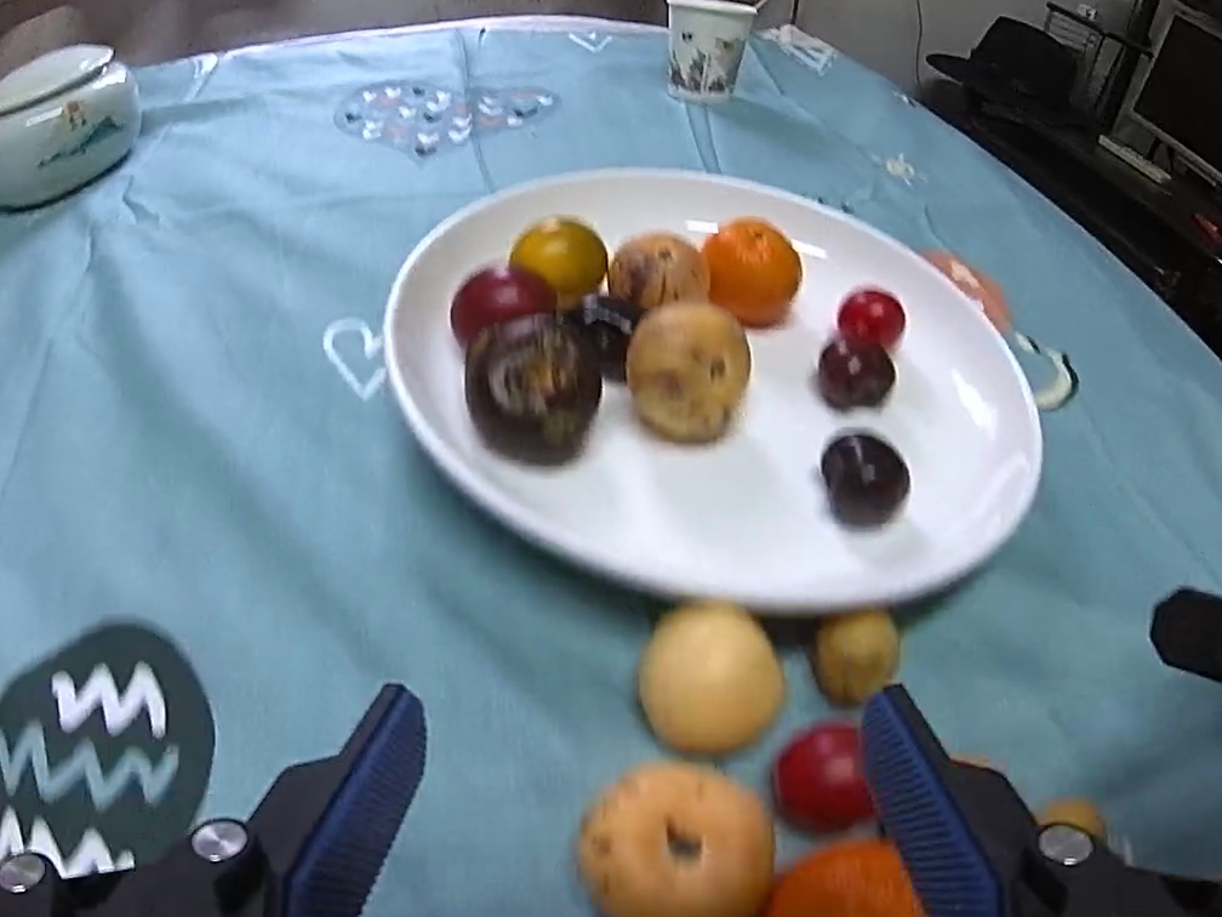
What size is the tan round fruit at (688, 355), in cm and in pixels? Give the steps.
Physical size ≈ 4.9 cm
Opposite edges: (688, 301), (688, 444)
Size in the image = 444 - 301 = 143 px
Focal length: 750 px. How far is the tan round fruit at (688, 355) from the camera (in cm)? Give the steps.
Depth = focal length * physical size / size in the image = 750 * 4.9 / 143 = 25.7 cm
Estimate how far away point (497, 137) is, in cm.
44.6
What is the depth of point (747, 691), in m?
0.18
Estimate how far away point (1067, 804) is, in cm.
17.4
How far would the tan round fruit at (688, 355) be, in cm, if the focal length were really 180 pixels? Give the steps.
Depth = focal length * physical size / size in the image = 180 * 4.9 / 143 = 6.2 cm
